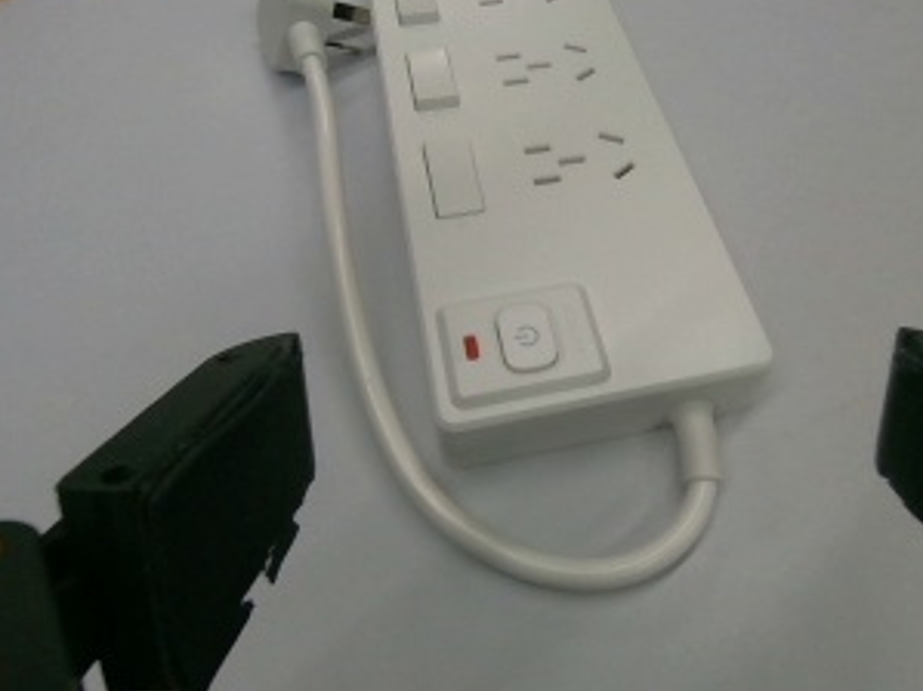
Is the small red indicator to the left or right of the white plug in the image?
right
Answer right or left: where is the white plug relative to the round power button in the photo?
left
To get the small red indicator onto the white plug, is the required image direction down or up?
up
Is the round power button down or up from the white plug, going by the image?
down
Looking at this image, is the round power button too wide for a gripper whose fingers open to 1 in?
Nope.
